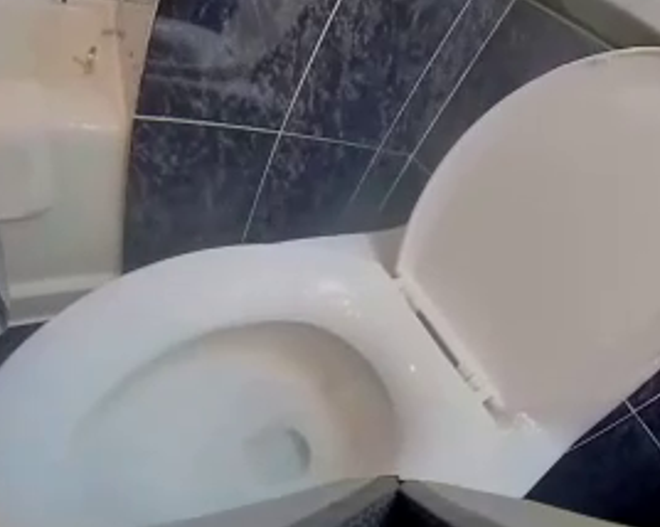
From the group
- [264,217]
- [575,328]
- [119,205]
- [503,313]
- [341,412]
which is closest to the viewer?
[575,328]

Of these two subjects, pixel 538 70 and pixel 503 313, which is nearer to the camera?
pixel 503 313

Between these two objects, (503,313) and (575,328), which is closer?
(575,328)

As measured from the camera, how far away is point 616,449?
19.29 inches

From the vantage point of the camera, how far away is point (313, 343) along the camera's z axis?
45.4 cm

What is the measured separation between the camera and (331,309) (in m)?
0.441

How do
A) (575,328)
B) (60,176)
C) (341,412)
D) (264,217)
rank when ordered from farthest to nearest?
(264,217) → (60,176) → (341,412) → (575,328)

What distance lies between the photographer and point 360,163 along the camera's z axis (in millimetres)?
778

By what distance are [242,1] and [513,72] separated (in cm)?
49.2

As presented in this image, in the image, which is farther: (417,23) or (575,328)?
(417,23)

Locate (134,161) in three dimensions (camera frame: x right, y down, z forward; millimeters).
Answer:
(-297, -154, 542)

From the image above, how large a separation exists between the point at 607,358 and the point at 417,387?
0.212 meters

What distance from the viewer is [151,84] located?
47.2 cm

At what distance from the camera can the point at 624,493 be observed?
47.1 centimetres

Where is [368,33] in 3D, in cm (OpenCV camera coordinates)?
(5.0, -36.9, 54.9)

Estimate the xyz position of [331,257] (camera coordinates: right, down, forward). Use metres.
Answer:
(0.001, -0.008, 0.483)

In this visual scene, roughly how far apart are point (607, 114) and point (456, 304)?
29.3 cm

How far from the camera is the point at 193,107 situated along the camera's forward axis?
52.5cm

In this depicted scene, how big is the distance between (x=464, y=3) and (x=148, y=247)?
0.711 m

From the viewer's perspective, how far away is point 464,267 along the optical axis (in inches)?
17.55

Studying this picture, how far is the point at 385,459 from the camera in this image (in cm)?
36.3

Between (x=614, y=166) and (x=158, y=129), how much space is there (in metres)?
0.596

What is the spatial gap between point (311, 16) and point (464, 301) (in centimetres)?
45.3
